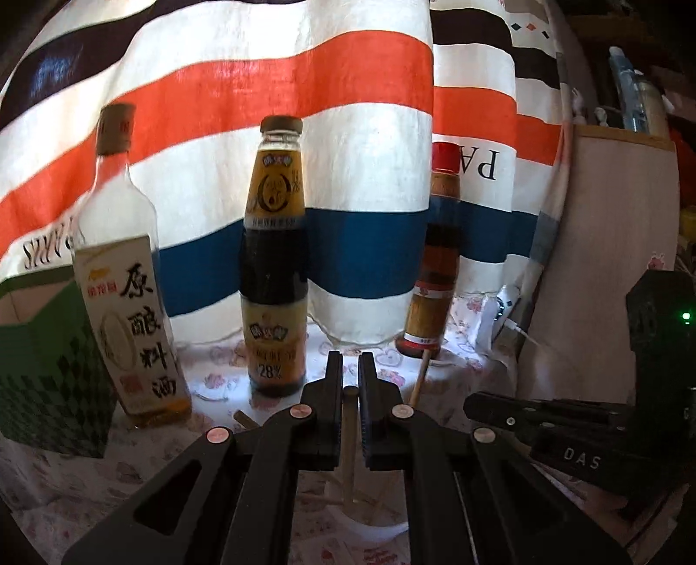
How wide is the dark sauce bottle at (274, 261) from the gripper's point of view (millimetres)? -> 52 millimetres
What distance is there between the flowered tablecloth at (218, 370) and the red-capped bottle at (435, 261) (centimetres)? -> 26.7 centimetres
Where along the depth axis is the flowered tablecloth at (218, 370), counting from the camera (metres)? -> 0.260 metres
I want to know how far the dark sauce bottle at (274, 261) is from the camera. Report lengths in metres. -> 0.195 metres
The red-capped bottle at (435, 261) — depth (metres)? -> 0.282 metres
